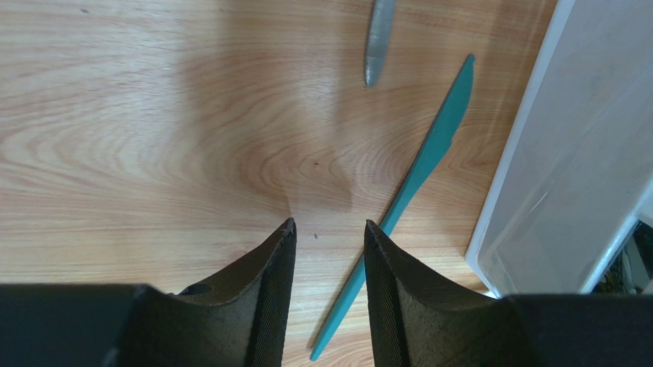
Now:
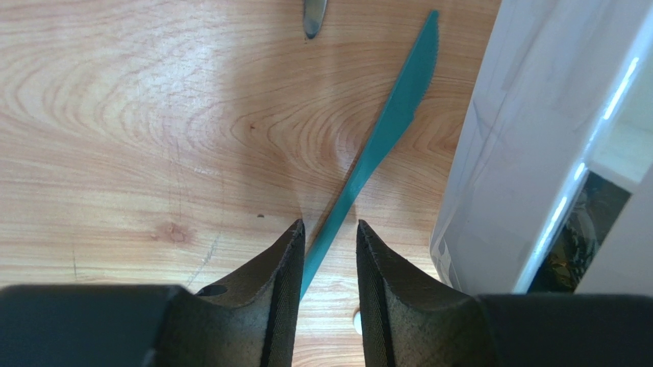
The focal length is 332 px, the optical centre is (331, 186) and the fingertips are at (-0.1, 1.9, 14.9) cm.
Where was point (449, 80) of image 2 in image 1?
[481, 110]
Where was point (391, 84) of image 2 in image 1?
[432, 117]
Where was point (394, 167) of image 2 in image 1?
[432, 185]
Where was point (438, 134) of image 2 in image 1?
[469, 154]
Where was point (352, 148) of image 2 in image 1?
[399, 173]
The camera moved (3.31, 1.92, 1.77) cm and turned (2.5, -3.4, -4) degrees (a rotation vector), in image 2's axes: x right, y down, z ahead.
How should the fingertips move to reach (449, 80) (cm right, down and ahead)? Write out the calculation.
Same point in image 1: (481, 110)
Lens distortion: small
With the camera's turn undone = (481, 110) rotated by (-2.5, 3.4, 4) degrees = (509, 135)
Parallax in x = 509 - 449 = 60 px
Pixels from centre = 509 - 331 = 178 px
Depth = (focal length × move right - pixels from centre × move ahead) / parallax = (332 × 3.31 - 178 × 1.77) / 60 = (1098.92 - 315.06) / 60 = 783.86 / 60 = 13.1 cm
Right of the camera = (x - centre x) × depth / focal length = (449 - 331) × 13.1 / 332 = 4.7 cm
Down from the camera = (y - centre y) × depth / focal length = (80 - 186) × 13.1 / 332 = -4.2 cm
Offset = (right, down, depth) - fingertips = (4.7, -4.2, 13.1) - (-0.1, 1.9, 14.9) = (4.8, -6.1, -1.8) cm
Would closing now pinch that exact spot? no
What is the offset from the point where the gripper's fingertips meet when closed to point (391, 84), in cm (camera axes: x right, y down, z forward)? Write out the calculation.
Same point in image 1: (432, 117)
Lens distortion: small
With the camera's turn undone = (432, 117) rotated by (-2.5, 3.4, 4) degrees = (457, 139)
Parallax in x = 457 - 391 = 66 px
Pixels from centre = 457 - 331 = 126 px
Depth = (focal length × move right - pixels from centre × move ahead) / parallax = (332 × 3.31 - 126 × 1.77) / 66 = (1098.92 - 223.02) / 66 = 875.9 / 66 = 13.3 cm
Right of the camera = (x - centre x) × depth / focal length = (391 - 331) × 13.3 / 332 = 2.4 cm
Down from the camera = (y - centre y) × depth / focal length = (84 - 186) × 13.3 / 332 = -4.1 cm
Offset = (right, down, depth) - fingertips = (2.4, -4.1, 13.3) - (-0.1, 1.9, 14.9) = (2.5, -6.0, -1.6) cm
Would closing now pinch that exact spot? no
